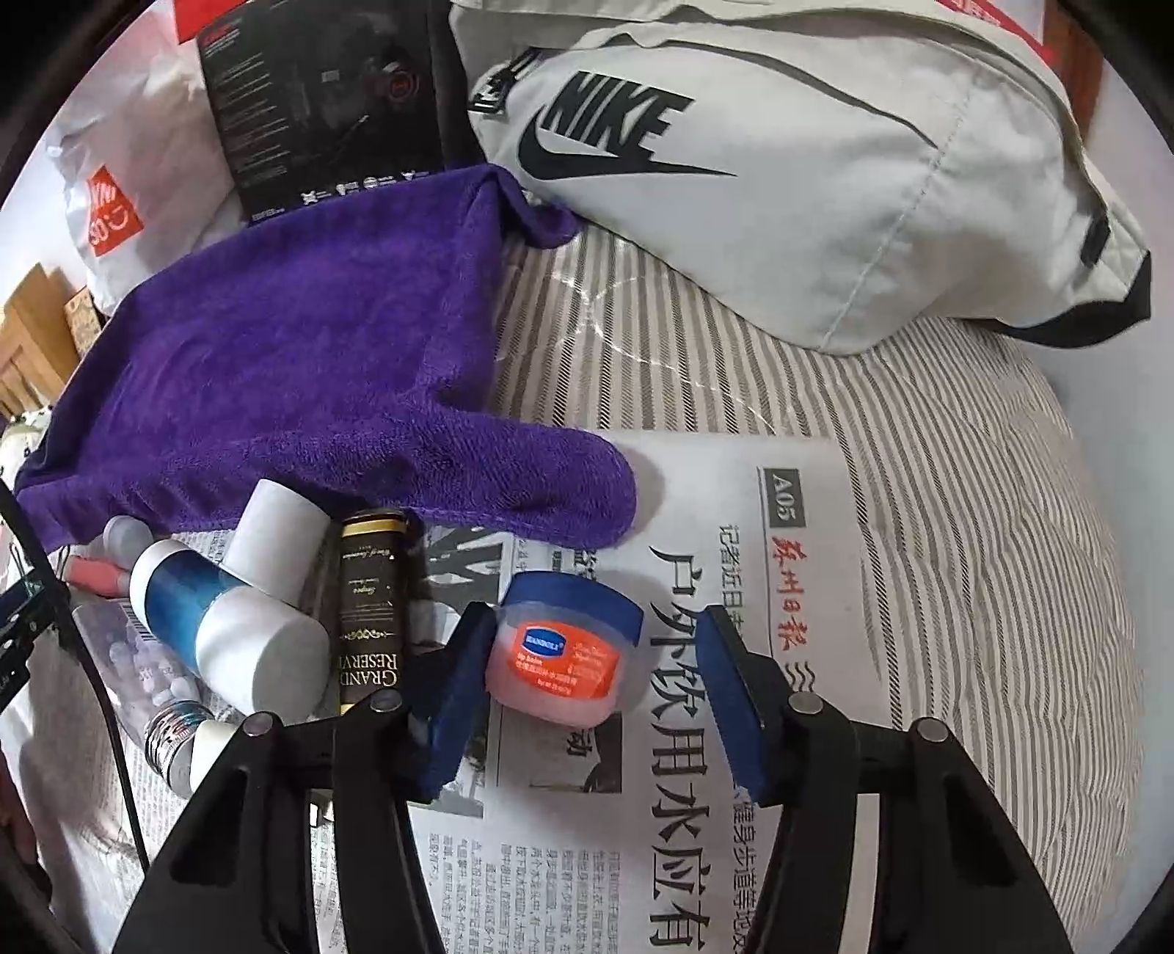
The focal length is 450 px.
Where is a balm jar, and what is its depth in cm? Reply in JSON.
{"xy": [569, 634], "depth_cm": 10.1}
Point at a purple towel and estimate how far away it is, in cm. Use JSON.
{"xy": [320, 352], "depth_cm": 17.3}
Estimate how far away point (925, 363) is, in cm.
19.4
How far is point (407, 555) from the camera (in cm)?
13.1
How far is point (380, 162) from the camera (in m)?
0.247
